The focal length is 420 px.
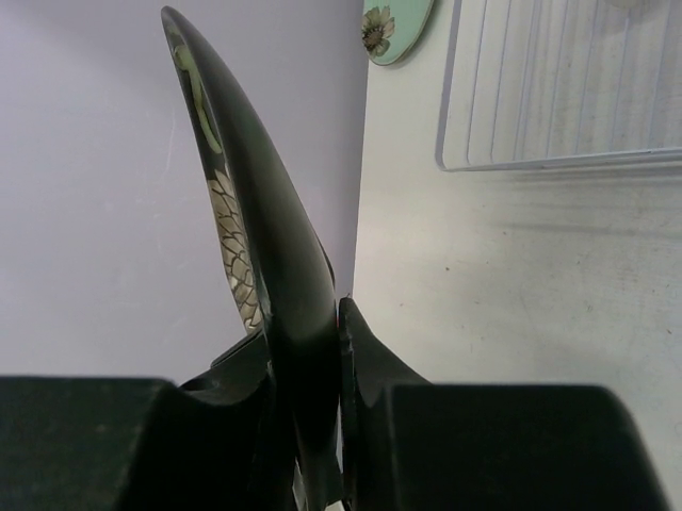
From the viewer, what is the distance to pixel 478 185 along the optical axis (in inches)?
20.39

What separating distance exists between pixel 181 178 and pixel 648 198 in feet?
2.004

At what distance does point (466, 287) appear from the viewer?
539 mm

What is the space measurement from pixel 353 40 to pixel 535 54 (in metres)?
0.427

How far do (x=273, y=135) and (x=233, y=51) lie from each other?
0.478 feet

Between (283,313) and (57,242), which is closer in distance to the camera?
(283,313)

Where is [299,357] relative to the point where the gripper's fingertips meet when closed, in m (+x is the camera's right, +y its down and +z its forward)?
(-0.004, 0.007, -0.045)

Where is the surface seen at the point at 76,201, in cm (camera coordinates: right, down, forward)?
(-38.6, -8.8, 60.2)

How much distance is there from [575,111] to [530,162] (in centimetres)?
6.7

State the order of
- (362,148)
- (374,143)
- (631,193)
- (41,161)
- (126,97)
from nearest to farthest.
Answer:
(631,193), (41,161), (126,97), (374,143), (362,148)

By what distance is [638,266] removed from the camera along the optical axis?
1.171 ft

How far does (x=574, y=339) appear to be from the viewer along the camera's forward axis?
0.408 metres

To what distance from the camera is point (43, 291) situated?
59.7 centimetres

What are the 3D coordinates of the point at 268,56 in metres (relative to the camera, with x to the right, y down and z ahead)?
(-0.125, -0.350, 0.708)

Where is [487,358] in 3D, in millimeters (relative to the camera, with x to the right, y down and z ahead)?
(178, 118, 507)

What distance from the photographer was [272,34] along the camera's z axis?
2.315 feet

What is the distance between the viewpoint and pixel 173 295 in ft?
2.245

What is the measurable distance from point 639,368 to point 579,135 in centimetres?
22.2

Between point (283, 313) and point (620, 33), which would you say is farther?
point (620, 33)

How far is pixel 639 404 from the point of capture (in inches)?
14.02

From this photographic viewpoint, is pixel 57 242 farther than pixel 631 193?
Yes

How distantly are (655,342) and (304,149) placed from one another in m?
0.596

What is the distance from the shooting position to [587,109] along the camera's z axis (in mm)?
395

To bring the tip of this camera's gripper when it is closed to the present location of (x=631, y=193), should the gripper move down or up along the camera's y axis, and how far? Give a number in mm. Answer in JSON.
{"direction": "up", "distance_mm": 77}

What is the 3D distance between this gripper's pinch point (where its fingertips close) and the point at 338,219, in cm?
67.0

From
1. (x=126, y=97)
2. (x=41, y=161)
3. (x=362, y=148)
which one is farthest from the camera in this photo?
(x=362, y=148)

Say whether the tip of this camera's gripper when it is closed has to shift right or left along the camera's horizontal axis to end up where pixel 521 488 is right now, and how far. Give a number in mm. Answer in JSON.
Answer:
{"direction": "right", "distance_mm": 19}
